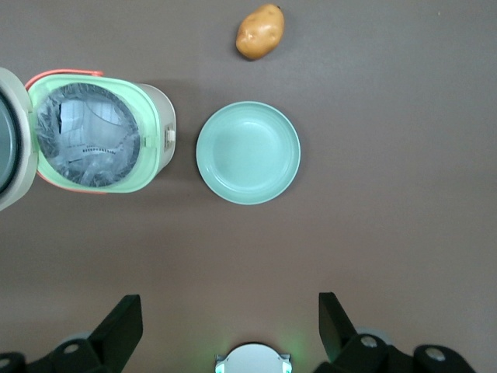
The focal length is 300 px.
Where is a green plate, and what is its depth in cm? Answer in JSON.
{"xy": [247, 145], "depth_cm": 58.3}
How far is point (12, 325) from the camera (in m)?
0.705
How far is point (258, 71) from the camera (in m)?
0.549
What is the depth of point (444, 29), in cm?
53.3
